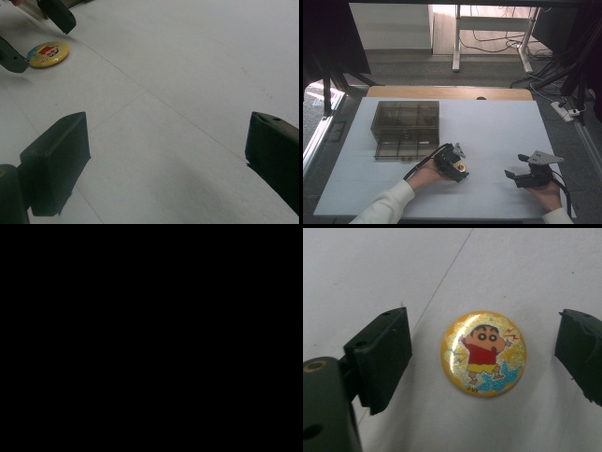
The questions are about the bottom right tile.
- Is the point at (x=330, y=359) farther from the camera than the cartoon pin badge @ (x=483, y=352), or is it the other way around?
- The cartoon pin badge @ (x=483, y=352), by depth.
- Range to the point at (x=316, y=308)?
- I'd estimate 11.8cm.
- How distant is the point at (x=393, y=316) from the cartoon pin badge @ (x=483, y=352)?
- I'd say 4.6cm.
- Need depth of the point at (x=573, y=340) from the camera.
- Approximately 8.1cm.
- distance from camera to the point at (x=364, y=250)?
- Looks like 12.7cm.
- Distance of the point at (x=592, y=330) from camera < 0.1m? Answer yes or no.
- Yes.
